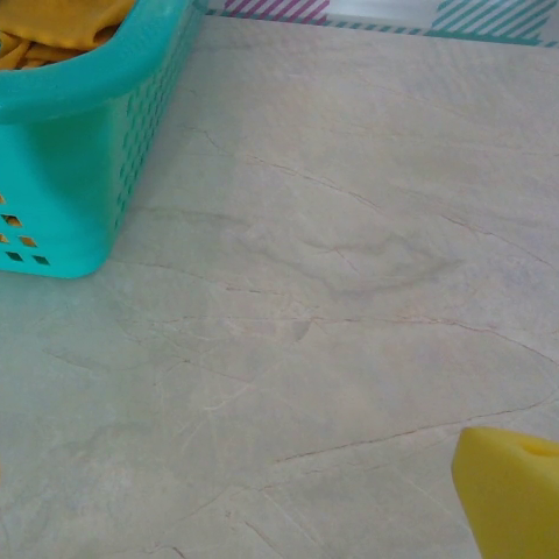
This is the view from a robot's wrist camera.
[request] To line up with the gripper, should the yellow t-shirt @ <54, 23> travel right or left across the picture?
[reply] Right
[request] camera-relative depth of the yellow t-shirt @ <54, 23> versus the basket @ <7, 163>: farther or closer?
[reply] Farther
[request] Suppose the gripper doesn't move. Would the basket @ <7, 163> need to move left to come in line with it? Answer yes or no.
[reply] No
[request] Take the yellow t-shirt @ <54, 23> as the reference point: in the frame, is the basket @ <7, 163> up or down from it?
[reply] Down
